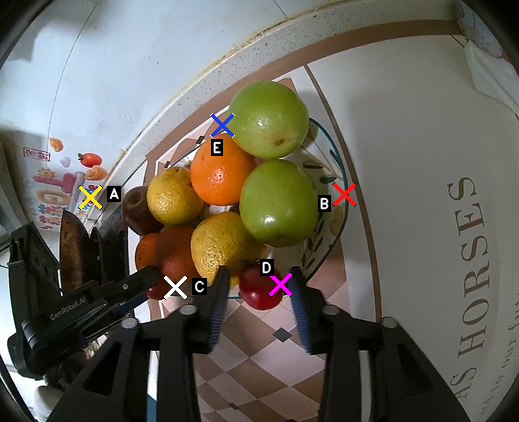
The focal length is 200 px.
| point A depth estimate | 47 cm |
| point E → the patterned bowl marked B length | 18 cm |
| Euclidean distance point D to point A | 66 cm |
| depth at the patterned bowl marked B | 12 cm |
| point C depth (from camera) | 21 cm |
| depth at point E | 23 cm |
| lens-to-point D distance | 11 cm |
